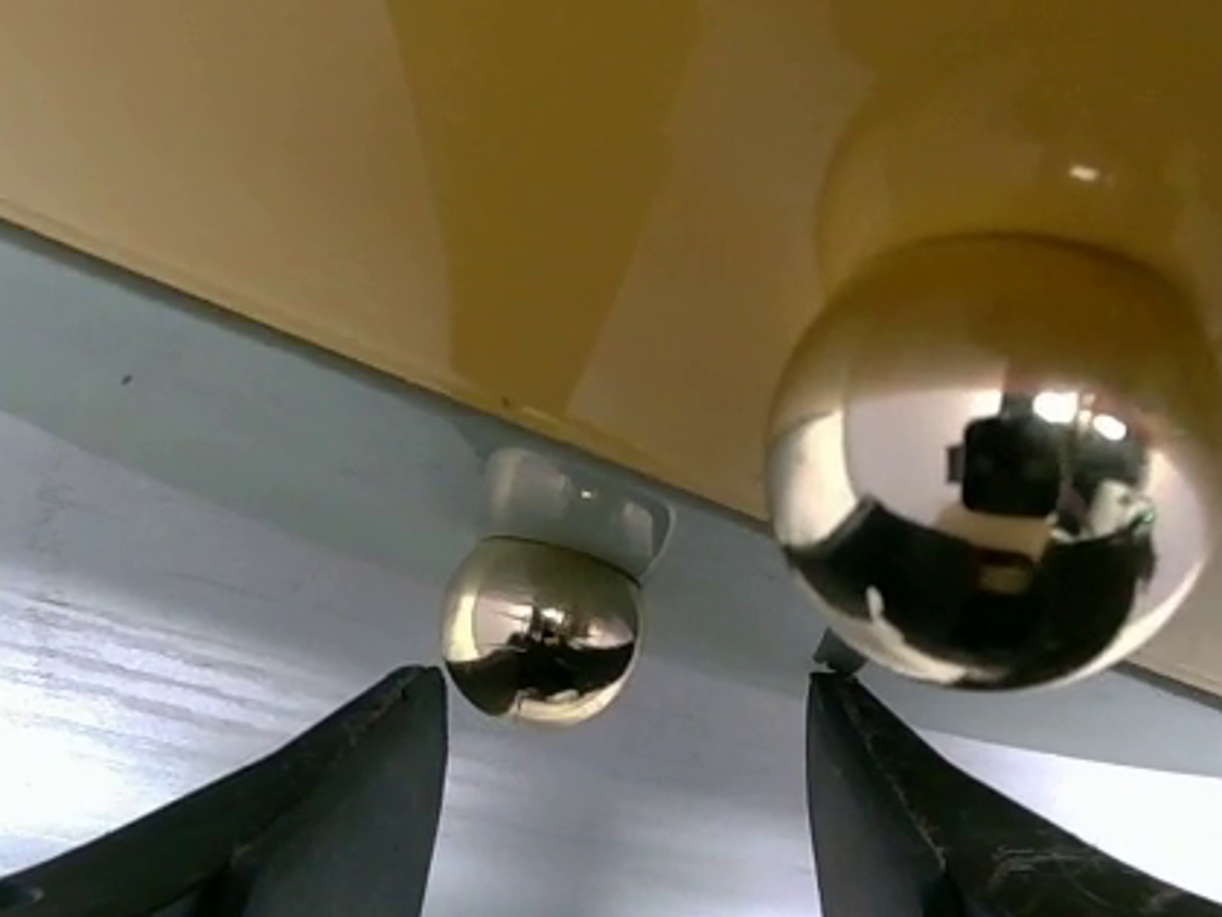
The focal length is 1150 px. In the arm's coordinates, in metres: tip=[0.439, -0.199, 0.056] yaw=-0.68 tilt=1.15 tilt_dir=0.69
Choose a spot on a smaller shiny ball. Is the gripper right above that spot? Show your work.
Smaller shiny ball: pixel (539, 630)
Where the gripper would land: (527, 720)
Error right in the image ≈ -0.019 m
Error up in the image ≈ 0.004 m
Image right, in the arm's axes = (cos(yaw), sin(yaw)) = (cos(-0.68), sin(-0.68)) = (0.778, -0.629)
Image up, in the arm's axes = (-sin(yaw), cos(yaw)) = (0.629, 0.778)
Move = error right * image right + error up * image up = -0.019 * (0.778, -0.629) + 0.004 * (0.629, 0.778) = (-0.012, 0.015) m
Goal = tip + move = (0.439, -0.199) + (-0.012, 0.015) = (0.427, -0.184) m
Distance to move = sqrt((-0.012)^2 + 0.015^2) = 0.019 m
Lined up (within 0.02 m)? 0.019 < 0.02, so yes
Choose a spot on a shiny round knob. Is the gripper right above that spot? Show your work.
Shiny round knob: pixel (1005, 455)
Where the gripper would land: (527, 720)
Error right in the image ≈ -0.017 m (as if seen from straight overhead; perspective puts the point's pixel right of the landing spot)
Error up in the image ≈ 0.002 m
Image right, in the arm's axes = (cos(yaw), sin(yaw)) = (cos(-0.68), sin(-0.68)) = (0.778, -0.629)
Image up, in the arm's axes = (-sin(yaw), cos(yaw)) = (0.629, 0.778)
Move = error right * image right + error up * image up = -0.017 * (0.778, -0.629) + 0.002 * (0.629, 0.778) = (-0.012, 0.012) m
Goal = tip + move = (0.439, -0.199) + (-0.012, 0.012) = (0.427, -0.187) m
Distance to move = sqrt((-0.012)^2 + 0.012^2) = 0.017 m
Lined up (within 0.02 m)? 0.017 < 0.02, so yes
